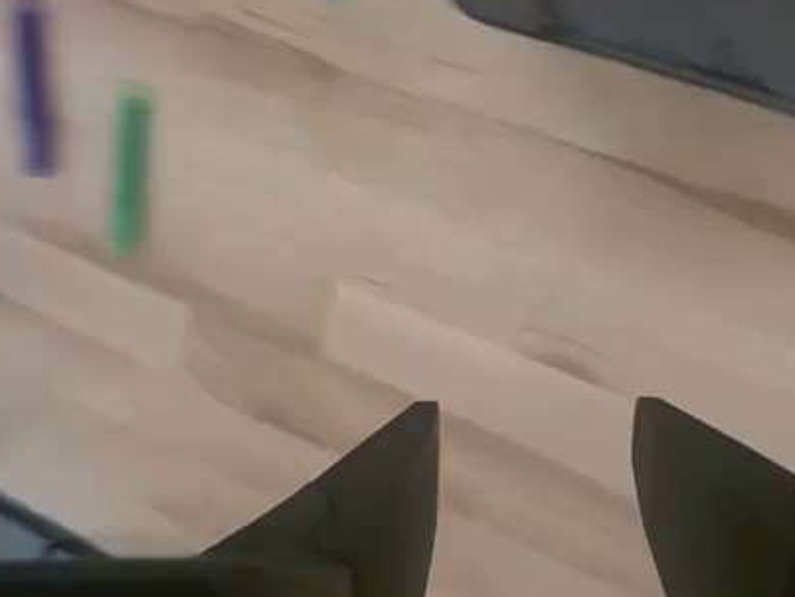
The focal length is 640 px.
Q: A scanner reads this picture one horizontal line at a time, beginning with the top line. Which of the green marker at pixel (125,222) or the purple marker at pixel (30,6) does it reach first?
A: the green marker
B: the purple marker
A: B: the purple marker
Q: Which half of the frame is the better place to drop a tool that must not touch the purple marker at pixel (30,6), left or right?
A: left
B: right
A: B: right
